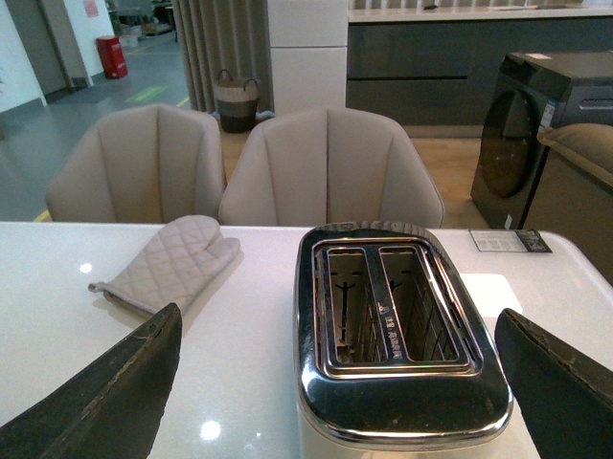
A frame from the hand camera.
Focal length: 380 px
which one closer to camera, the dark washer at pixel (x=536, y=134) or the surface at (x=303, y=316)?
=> The surface at (x=303, y=316)
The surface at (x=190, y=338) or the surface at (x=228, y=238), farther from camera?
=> The surface at (x=228, y=238)
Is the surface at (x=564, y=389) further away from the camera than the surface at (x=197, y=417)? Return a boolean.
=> False
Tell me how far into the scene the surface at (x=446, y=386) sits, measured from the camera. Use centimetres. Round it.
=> Around 26cm
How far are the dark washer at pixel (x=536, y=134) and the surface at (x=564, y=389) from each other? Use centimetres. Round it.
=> Around 189cm
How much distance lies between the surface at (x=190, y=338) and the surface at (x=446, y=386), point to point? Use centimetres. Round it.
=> Around 39cm
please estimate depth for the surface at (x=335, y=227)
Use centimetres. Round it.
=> Around 43cm
